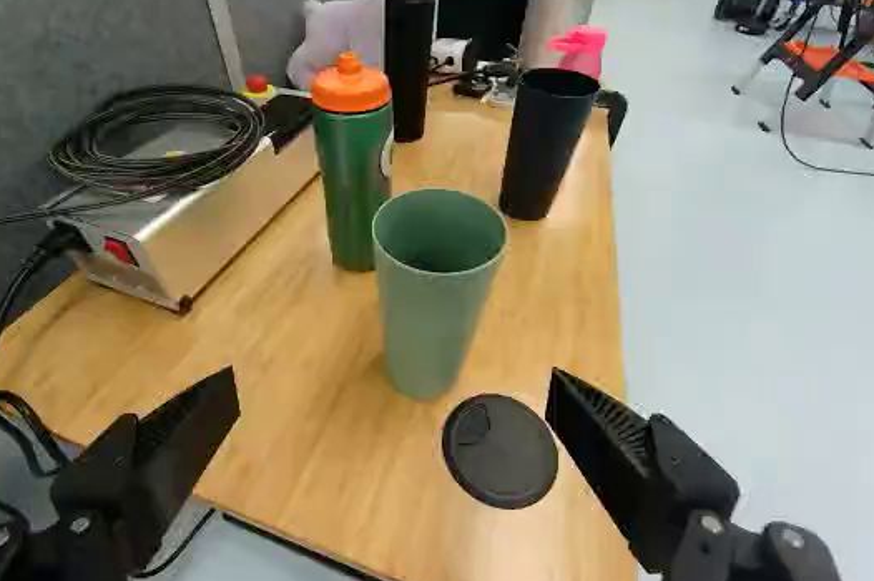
If the dark green bottle seen at (356, 191) tows the black lid behind it, which way is the pair heading in the image, right or left?
Left.
If the orange cap seen at (349, 87) slid into the speckled grey partition, which way would the speckled grey partition get knocked from the camera's view, right or left?
Left.
Imagine walking toward the camera from a point far beyond both objects along its line of sight. Which would you reach first, the pale green cup or the dark green bottle seen at (356, 191)?
The dark green bottle.
From the viewpoint of someone facing the lens, which side is the orange cap seen at (349, 87) on when compared to the speckled grey partition, left or right?
Left.
A robot must reject the incorrect claim about distance to the camera. Which does it reject: the pale green cup is nearer or the dark green bottle seen at (356, 191) is nearer?
The dark green bottle is nearer.
